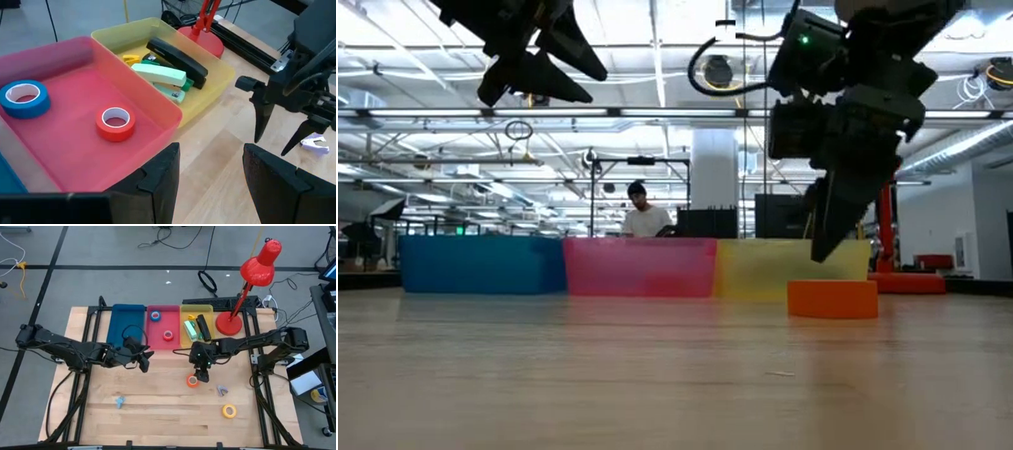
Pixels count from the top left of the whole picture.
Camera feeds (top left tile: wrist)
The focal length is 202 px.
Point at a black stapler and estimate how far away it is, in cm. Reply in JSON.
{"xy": [177, 55], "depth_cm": 43.8}
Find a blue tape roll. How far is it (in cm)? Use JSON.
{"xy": [24, 98], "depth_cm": 32.2}
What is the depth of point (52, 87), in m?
0.364
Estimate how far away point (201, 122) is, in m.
0.405
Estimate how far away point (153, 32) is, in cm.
51.3
